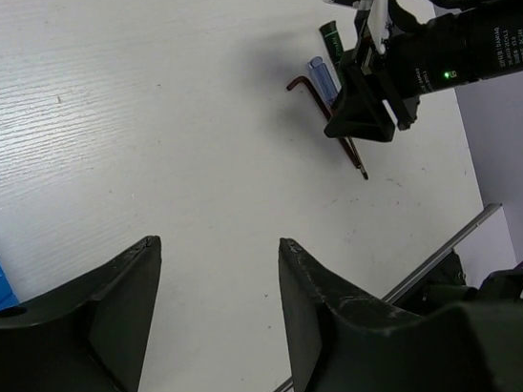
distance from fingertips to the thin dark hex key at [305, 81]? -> 35.2 centimetres.
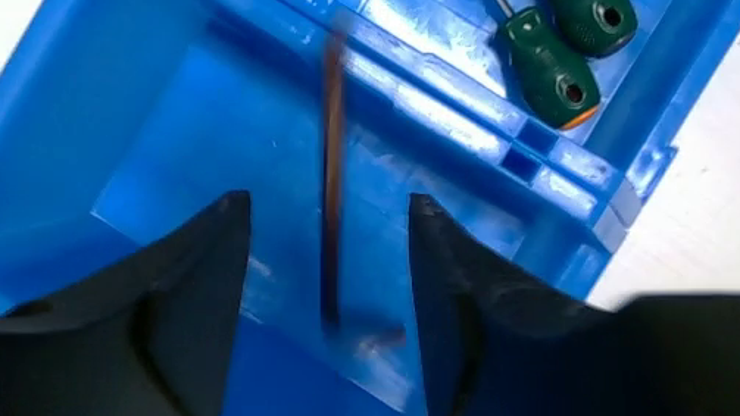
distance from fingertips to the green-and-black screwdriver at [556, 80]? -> 16.2 centimetres.
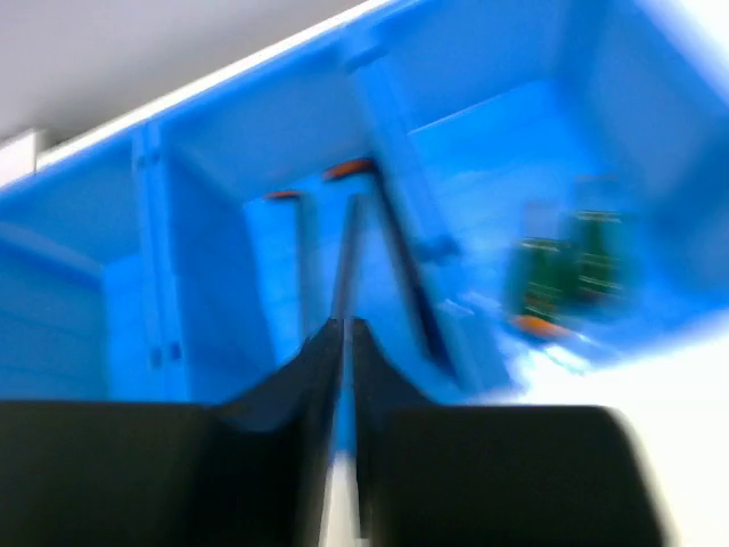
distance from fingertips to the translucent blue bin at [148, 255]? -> 16.8 centimetres.
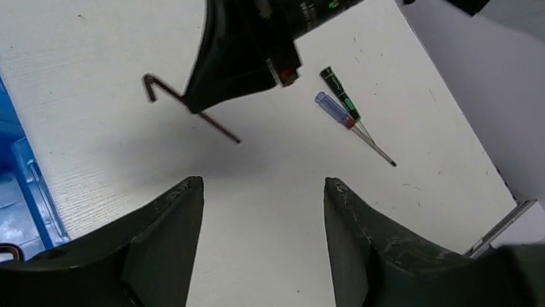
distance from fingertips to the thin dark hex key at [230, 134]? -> 36.5 centimetres.
